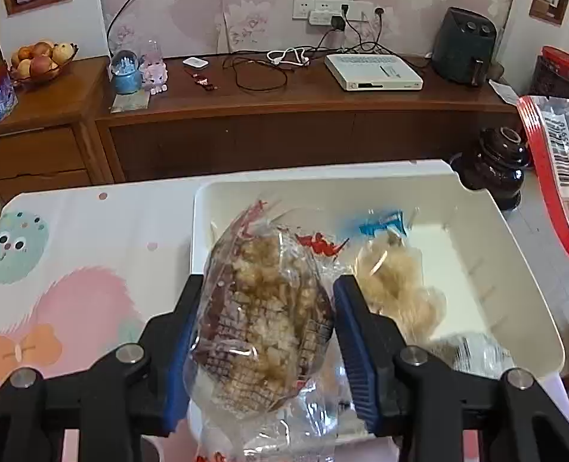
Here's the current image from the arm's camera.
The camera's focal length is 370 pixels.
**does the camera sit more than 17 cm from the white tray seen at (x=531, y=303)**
Yes

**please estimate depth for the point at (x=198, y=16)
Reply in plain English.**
Along the camera's viewing axis, the point at (x=198, y=16) is 118.3 cm out.

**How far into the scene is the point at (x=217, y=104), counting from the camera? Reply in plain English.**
The point at (x=217, y=104) has a depth from the camera of 109.8 cm.

